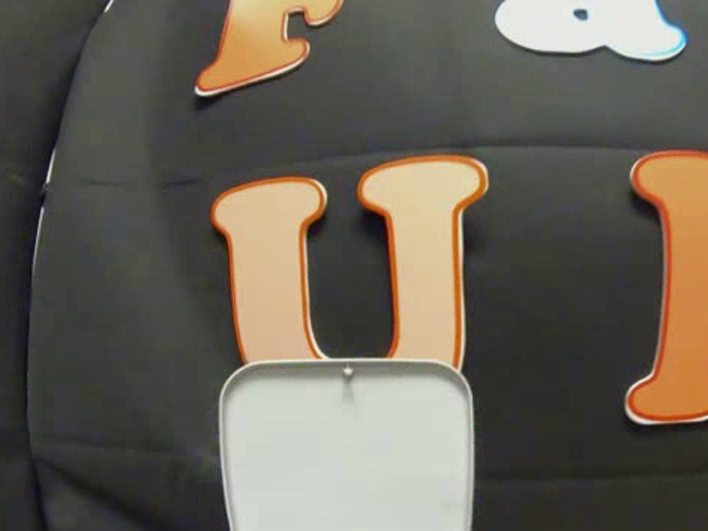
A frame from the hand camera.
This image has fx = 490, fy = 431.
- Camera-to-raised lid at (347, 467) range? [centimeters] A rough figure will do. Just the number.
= 33
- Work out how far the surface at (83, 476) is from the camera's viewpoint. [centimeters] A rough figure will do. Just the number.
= 53
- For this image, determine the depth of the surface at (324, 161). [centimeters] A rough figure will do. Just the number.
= 56
